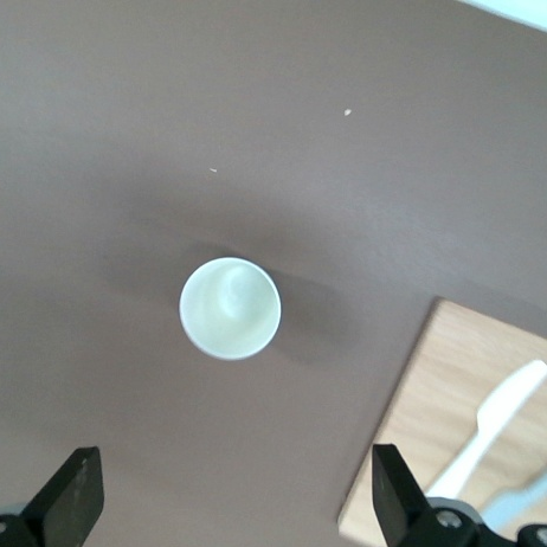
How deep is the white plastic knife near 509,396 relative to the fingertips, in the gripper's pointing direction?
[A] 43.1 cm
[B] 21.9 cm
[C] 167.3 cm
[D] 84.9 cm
B
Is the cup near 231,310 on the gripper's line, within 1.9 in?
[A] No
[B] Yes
B
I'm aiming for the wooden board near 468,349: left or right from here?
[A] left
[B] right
B
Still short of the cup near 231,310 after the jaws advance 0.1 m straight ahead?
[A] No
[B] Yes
B
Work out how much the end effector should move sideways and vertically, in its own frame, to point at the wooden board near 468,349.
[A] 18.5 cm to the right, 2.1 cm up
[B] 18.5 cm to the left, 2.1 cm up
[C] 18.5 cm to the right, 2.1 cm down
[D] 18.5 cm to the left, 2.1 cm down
C
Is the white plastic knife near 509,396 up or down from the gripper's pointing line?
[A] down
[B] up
A
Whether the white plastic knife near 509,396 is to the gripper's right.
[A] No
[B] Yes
B
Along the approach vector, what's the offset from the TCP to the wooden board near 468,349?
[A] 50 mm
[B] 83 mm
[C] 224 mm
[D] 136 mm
C
